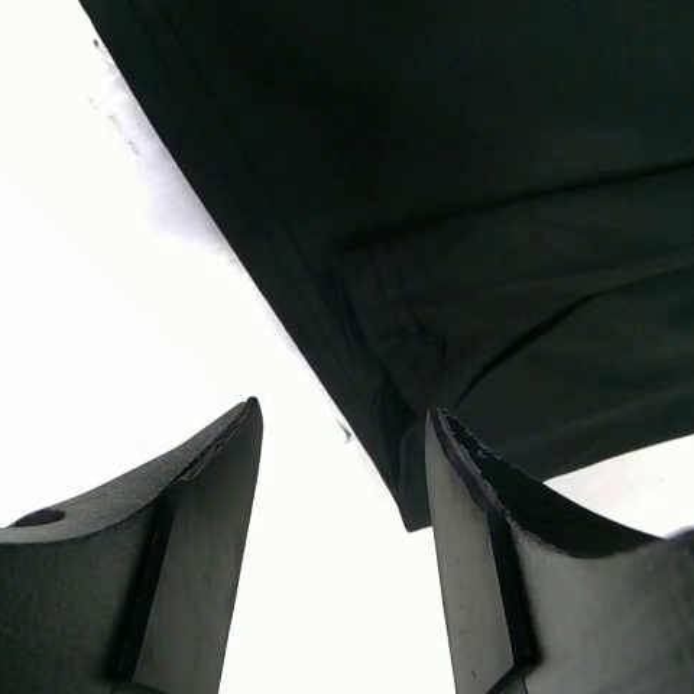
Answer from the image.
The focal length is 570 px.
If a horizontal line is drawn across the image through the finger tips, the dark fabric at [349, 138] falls above it.
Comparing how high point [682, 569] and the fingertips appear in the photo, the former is lower.
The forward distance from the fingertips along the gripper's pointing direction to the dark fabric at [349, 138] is 6.7 cm.
